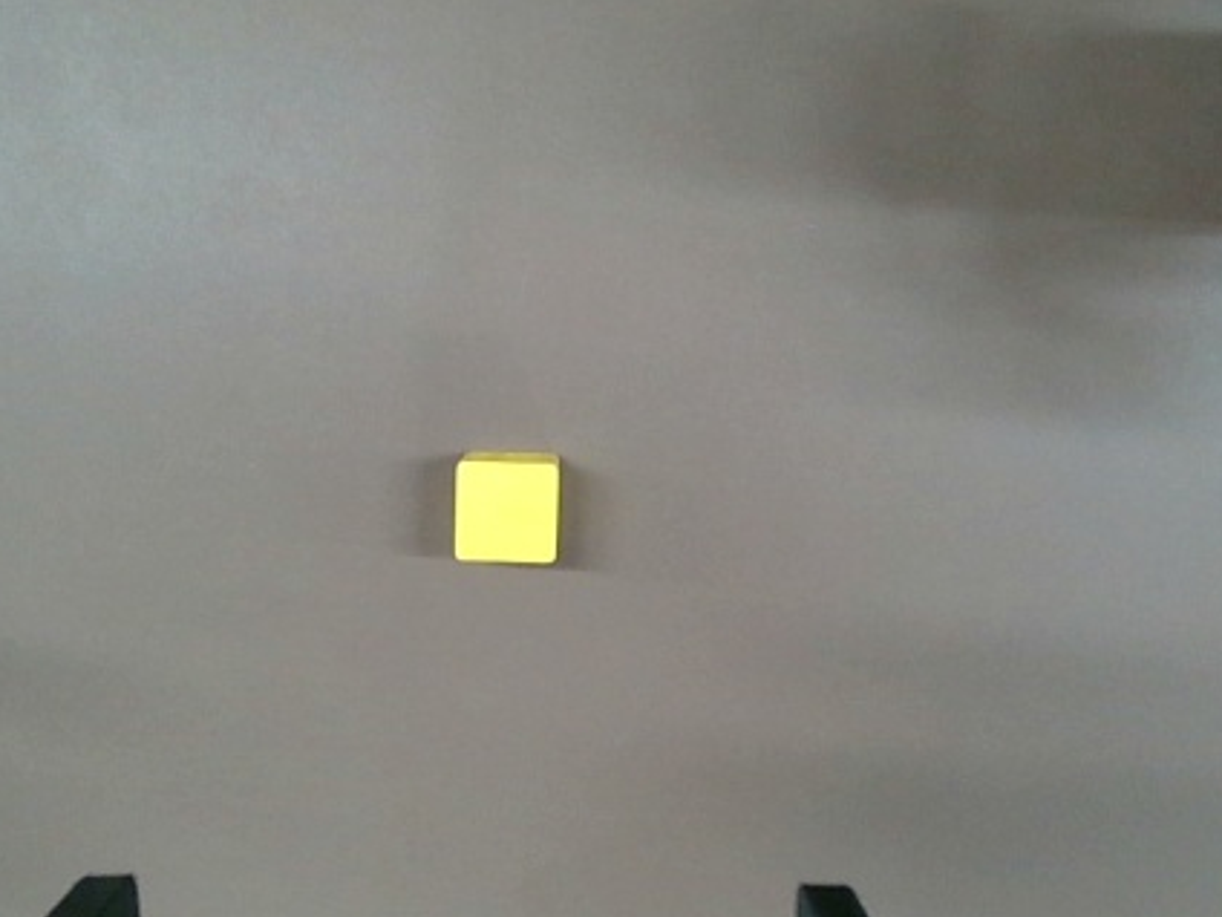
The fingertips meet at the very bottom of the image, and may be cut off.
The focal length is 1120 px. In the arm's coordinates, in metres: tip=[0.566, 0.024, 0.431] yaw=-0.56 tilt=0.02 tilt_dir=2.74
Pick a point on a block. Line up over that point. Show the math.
Block: at (505, 514)
Spot straight below the gripper: (540, 535)
Error right in the picture ≈ -0.017 m
Error up in the picture ≈ 0.010 m
Picture right, in the arm's axes = (cos(yaw), sin(yaw)) = (cos(-0.56), sin(-0.56)) = (0.847, -0.531)
Picture up, in the arm's axes = (-sin(yaw), cos(yaw)) = (0.531, 0.847)
Move = error right × picture right + error up × picture up = -0.017 × (0.847, -0.531) + 0.010 × (0.531, 0.847) = (-0.009, 0.017) m
New position = tip + move = (0.566, 0.024) + (-0.009, 0.017) = (0.557, 0.041) m
Length of the move = √((-0.009)² + 0.017²) = 0.019 m
Lined up before moving (within 0.02 m)? 0.019 < 0.02, so yes
